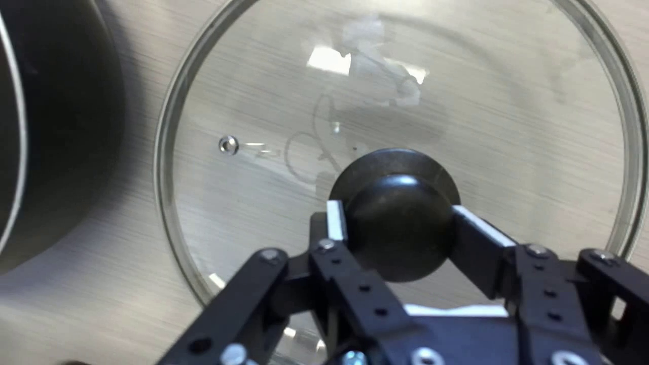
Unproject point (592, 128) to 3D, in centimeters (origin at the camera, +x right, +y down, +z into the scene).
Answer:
(17.6, -3.7, 24.6)

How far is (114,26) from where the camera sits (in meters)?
0.25

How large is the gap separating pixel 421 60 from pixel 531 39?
0.224 feet

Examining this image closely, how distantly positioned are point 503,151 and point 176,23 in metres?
0.23

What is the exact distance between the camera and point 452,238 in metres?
0.15

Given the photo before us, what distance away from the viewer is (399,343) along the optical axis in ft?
0.25

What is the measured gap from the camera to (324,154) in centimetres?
26.2

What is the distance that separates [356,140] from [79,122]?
0.536ft

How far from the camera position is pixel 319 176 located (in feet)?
0.87

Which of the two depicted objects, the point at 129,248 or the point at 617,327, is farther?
the point at 129,248

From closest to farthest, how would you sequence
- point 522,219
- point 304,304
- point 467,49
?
point 304,304, point 467,49, point 522,219

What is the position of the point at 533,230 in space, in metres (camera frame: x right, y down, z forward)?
(0.148, 0.033, 0.267)

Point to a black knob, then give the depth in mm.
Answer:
(401, 228), 144 mm

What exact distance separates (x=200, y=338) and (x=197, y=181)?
0.666 feet

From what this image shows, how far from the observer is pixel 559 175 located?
255 mm

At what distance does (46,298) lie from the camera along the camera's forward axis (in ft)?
1.01

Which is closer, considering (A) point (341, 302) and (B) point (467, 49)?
(A) point (341, 302)

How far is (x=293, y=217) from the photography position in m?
0.28
